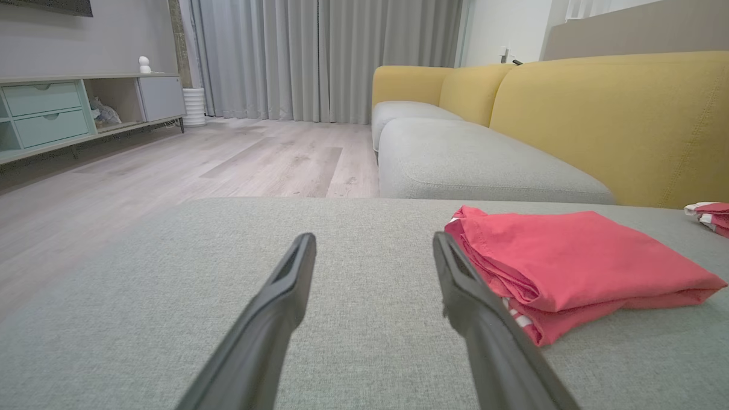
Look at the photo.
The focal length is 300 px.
Input: How far back from the lens is point [197, 206]? Give it in meters. Use a full sentence.
Output: Point [197, 206] has a depth from the camera of 0.44 m.
Input: depth from camera for the folded garment at pixel [566, 259]
Give it in meters. Use a full sentence.
Output: The folded garment at pixel [566, 259] is at a depth of 0.25 m.
Input: What's the distance to point [67, 292] from the camera position? Give it in meters. Use a full sentence.
Output: In camera coordinates, point [67, 292] has a depth of 0.26 m.
Input: Please tell me the depth of point [213, 245] as seen from the camera. Give it in meters. Use a full sentence.
Output: Looking through the camera, point [213, 245] is about 0.33 m away.
Input: What's the depth to point [628, 38]? Give it in meters. Use a full sentence.
Output: From where the picture was taken, point [628, 38] is about 1.09 m away.
